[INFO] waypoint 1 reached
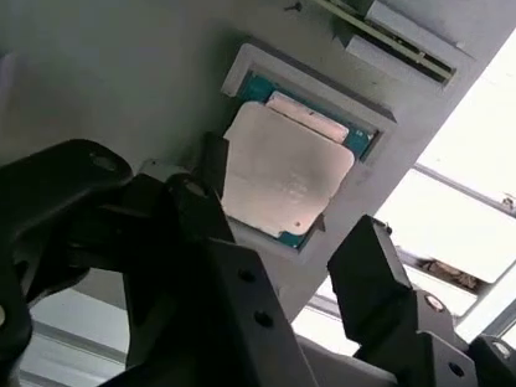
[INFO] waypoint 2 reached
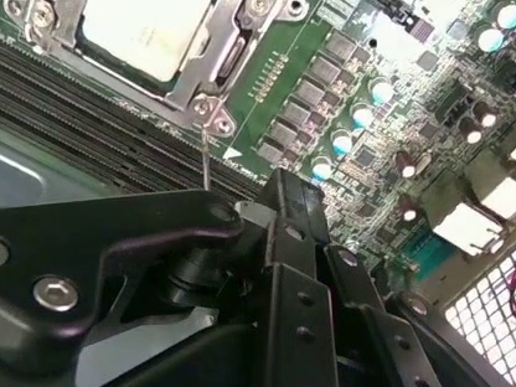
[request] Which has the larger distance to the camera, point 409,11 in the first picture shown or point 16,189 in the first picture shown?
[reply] Point 409,11 in the first picture shown is the farther one.
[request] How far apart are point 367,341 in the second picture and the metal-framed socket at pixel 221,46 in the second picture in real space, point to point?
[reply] Around 5.3 inches.
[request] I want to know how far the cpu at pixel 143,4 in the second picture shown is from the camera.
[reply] It's about 7.3 inches away.
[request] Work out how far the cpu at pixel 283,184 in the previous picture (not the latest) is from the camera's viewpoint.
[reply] The depth is 6.7 inches.
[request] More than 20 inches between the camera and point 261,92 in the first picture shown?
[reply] no
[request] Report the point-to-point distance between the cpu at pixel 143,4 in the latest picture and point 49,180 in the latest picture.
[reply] Around 3.8 inches, point to point.
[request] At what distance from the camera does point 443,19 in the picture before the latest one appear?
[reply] Close to 6.2 inches.
